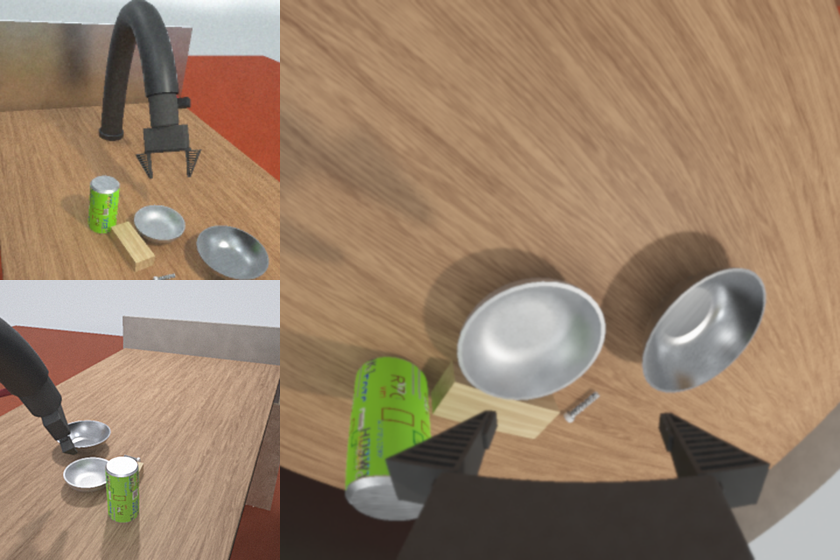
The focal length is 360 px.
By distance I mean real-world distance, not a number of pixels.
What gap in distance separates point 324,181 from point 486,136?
114 millimetres

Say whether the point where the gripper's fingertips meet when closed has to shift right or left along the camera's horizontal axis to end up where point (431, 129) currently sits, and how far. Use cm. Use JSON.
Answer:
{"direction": "left", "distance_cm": 9.2}

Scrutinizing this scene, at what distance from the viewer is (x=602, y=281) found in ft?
1.009

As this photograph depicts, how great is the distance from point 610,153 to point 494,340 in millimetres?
178

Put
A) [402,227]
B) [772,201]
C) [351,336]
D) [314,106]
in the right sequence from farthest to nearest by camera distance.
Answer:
1. [772,201]
2. [351,336]
3. [402,227]
4. [314,106]

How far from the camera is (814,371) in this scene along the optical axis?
612 millimetres

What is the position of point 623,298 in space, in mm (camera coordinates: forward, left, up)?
(325, -58, -18)

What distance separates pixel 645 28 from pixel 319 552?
2.449ft

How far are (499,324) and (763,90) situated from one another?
0.313m

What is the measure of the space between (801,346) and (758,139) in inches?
16.59

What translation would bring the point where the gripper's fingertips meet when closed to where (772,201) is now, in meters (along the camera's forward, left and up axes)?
(0.148, -0.213, 0.157)

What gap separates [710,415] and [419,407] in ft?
1.501

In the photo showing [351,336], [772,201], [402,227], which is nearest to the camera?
[402,227]

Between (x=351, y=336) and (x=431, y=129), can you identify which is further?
(x=351, y=336)

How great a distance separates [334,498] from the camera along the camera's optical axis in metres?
0.452

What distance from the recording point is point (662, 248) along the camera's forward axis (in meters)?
0.309

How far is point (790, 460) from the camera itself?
35.19 inches

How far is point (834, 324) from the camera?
536 millimetres

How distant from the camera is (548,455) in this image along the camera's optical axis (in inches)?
16.69

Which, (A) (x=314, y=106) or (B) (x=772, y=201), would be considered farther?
(B) (x=772, y=201)

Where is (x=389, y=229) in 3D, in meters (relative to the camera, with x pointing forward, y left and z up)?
(0.228, 0.119, 0.035)

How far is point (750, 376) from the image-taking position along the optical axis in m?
0.496

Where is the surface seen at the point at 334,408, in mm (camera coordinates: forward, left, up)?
(287, 221, -124)

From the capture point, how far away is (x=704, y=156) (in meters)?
0.274

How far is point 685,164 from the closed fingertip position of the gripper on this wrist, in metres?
0.216

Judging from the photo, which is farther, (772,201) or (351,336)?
(772,201)
